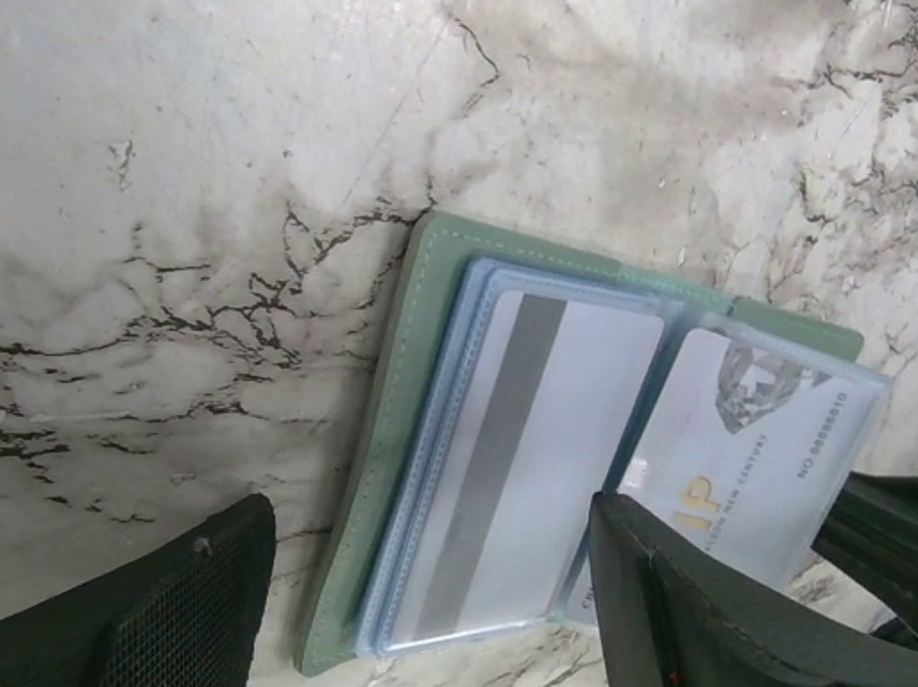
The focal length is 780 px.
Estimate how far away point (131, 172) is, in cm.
11.1
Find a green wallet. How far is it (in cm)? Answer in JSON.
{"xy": [451, 237], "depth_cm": 14.7}
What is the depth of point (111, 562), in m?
0.14
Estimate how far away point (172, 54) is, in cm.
10.8
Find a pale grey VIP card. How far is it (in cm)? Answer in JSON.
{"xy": [568, 349], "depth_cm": 17.2}
